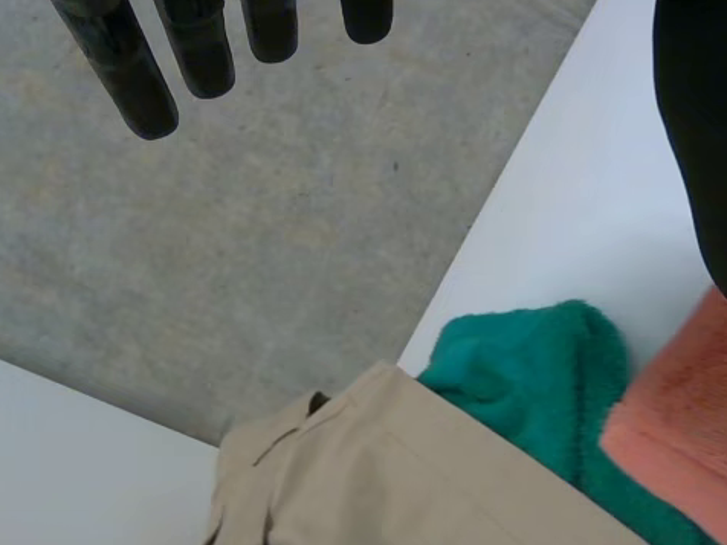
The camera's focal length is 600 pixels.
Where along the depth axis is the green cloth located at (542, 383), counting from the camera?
261 mm

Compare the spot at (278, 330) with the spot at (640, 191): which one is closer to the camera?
the spot at (640, 191)

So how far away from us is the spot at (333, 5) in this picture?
561 mm

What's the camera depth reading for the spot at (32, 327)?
624 mm

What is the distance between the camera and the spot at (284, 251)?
620 mm

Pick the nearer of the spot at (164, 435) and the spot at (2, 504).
the spot at (2, 504)

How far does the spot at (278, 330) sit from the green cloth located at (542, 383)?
416 mm

